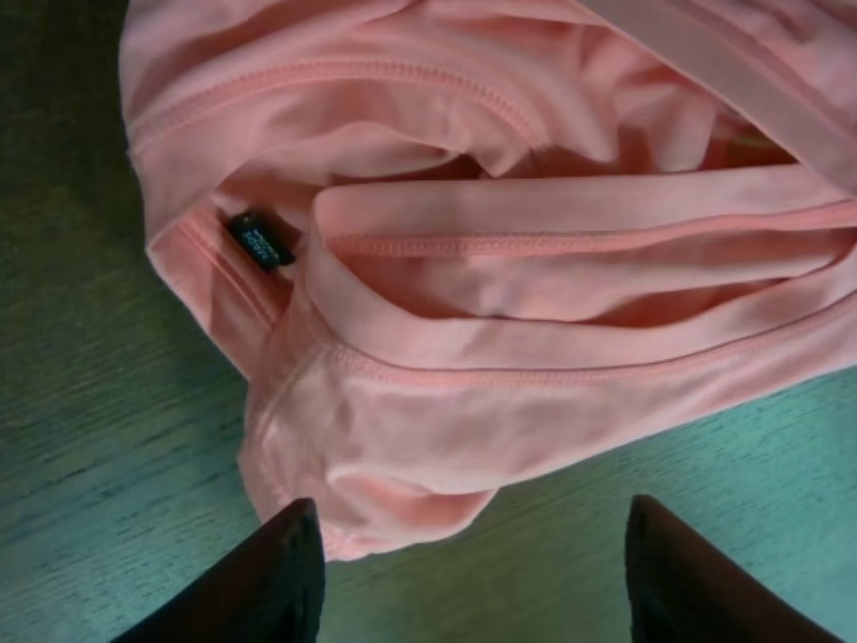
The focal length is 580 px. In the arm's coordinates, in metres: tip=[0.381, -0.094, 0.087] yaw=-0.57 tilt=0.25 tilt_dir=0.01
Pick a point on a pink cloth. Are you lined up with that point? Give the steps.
Pink cloth: at (632, 206)
Spot straight below the gripper: (424, 371)
Error right in the image ≈ 0.061 m
Error up in the image ≈ 0.042 m
Image right, in the arm's axes = (cos(yaw), sin(yaw)) = (cos(-0.57), sin(-0.57)) = (0.842, -0.540)
Image up, in the arm's axes = (-sin(yaw), cos(yaw)) = (0.540, 0.842)
Move = error right · image right + error up · image up = 0.061 · (0.842, -0.540) + 0.042 · (0.540, 0.842) = (0.074, 0.002) m
Goal = tip + move = (0.381, -0.094) + (0.074, 0.002) = (0.455, -0.092) m
Distance to move = √(0.074² + 0.002²) = 0.074 m
Lined up (within 0.02 m)? 0.074 ≥ 0.02, so no
